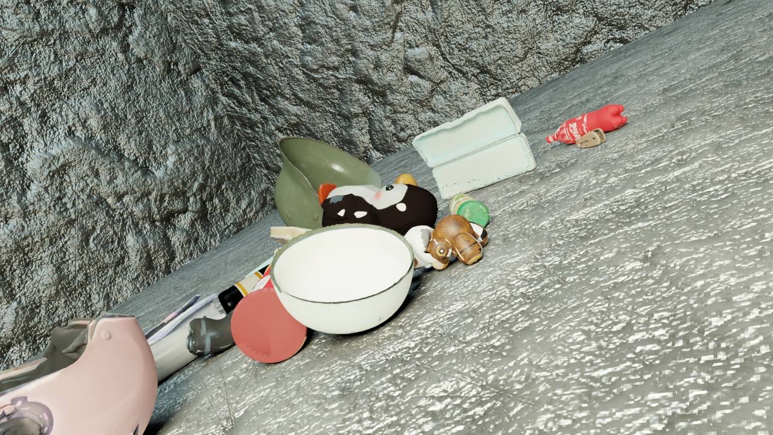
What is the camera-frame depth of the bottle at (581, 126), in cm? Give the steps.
Edges: (546, 142), (626, 116)
True size parallel to the image plane ≈ 14.2 cm
Size in pixels = √((626 − 546)² + (142 − 116)²) = 84 px
Focal length ≈ 550 px
Distance from the camera = focal length × true size / size in pixels = 550 × 14.2 / 84 = 93.0 cm
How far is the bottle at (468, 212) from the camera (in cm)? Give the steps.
Edges: (450, 201), (490, 216)
True size parallel to the image plane ≈ 6.1 cm
Size in pixels = √((490 − 450)² + (216 − 201)²) = 43 px
Distance from the camera = focal length × true size / size in pixels = 550 × 6.1 / 43 = 78.0 cm
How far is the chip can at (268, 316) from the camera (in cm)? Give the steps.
Edges: (242, 299), (289, 358)
True size parallel to the image plane ≈ 9.9 cm
Size in pixels = √((289 − 242)² + (358 − 299)²) = 75 px
Distance from the camera = focal length × true size / size in pixels = 550 × 9.9 / 75 = 72.6 cm
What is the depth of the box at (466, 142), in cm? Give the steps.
Edges: (426, 164), (521, 122)
True size parallel to the image plane ≈ 18.3 cm
Size in pixels = √((521 − 426)² + (164 − 122)²) = 104 px
Distance from the camera = focal length × true size / size in pixels = 550 × 18.3 / 104 = 96.8 cm
